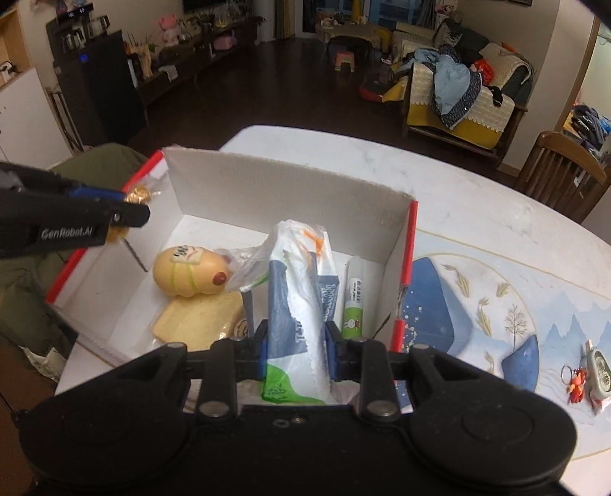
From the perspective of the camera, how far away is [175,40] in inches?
79.74

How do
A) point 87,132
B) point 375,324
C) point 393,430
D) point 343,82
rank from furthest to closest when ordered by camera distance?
point 343,82
point 87,132
point 375,324
point 393,430

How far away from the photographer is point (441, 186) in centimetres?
41.4

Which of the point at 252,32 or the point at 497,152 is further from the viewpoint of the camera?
the point at 252,32

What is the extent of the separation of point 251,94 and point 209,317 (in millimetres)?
2416

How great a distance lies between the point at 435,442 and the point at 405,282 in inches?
6.27

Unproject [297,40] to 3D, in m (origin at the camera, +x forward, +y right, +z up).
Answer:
(3.422, -0.037, 3.429)

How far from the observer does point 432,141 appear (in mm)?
1724

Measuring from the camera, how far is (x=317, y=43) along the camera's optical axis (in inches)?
128.88

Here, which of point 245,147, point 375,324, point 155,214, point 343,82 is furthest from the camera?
point 343,82

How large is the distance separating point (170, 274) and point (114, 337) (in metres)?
0.120

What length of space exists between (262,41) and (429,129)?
324.3cm

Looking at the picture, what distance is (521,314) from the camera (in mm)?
288

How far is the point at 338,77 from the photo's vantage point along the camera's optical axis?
7.921 feet

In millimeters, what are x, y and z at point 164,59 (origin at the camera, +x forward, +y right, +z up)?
(1949, -1275, 1910)

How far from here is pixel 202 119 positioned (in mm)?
1877

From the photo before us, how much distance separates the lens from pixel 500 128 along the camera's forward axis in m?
1.344

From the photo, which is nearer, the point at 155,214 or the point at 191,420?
the point at 191,420

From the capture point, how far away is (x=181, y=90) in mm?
2250

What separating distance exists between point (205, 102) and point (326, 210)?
236.7cm

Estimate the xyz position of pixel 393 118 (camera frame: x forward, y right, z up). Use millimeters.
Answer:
(1911, 719, 1101)

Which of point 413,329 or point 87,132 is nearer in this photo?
point 413,329

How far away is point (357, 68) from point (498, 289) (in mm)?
3224
